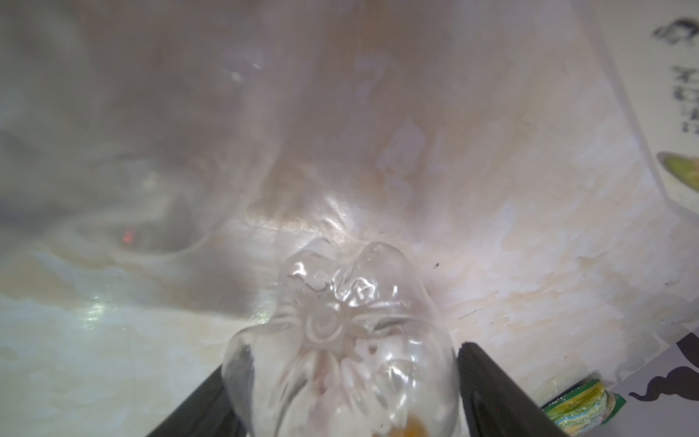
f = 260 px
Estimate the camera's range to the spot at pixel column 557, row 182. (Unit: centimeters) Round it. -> Approximately 11 cm.
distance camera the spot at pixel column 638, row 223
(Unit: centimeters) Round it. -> Approximately 15 cm.
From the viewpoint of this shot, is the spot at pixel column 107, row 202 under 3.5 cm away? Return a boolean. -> False
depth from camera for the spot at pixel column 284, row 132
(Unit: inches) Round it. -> Approximately 3 in.
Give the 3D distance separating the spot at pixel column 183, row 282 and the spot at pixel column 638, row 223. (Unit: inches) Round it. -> Approximately 9 in.
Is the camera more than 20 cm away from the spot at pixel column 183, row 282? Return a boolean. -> False
